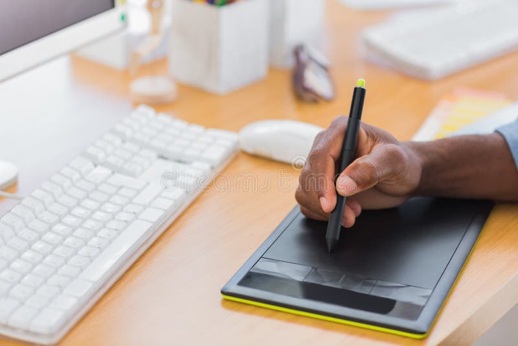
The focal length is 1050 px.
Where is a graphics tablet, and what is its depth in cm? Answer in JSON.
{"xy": [365, 265], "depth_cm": 94.3}
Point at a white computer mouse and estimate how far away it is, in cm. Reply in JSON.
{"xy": [279, 140], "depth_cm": 112.9}
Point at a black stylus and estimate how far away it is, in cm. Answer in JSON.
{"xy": [346, 162], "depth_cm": 98.8}
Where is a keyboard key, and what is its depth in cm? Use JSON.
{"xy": [115, 251], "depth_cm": 94.3}
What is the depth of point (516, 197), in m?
1.057
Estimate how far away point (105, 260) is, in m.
0.930
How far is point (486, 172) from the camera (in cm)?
106.1
